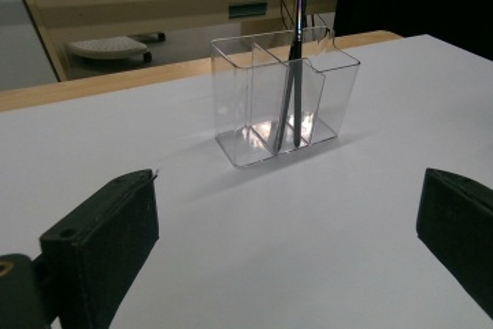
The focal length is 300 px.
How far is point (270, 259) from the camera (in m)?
0.214
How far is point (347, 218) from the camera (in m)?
0.246
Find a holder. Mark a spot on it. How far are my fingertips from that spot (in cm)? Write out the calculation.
Where the fingertips would meet: at (283, 181), depth: about 11.2 cm
Holder: at (247, 52), depth: about 27.0 cm
Ahead = object depth - fingertip depth = 27.0 - 11.2 = 15.8 cm
Right of the fingertips: about -1.8 cm
Down from the fingertips: about -10.8 cm
Straight-line distance = sqrt(ahead^2 + right^2 + down^2) = sqrt(15.8^2 + (-1.8)^2 + (-10.8)^2) = 19.2 cm
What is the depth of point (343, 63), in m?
0.290
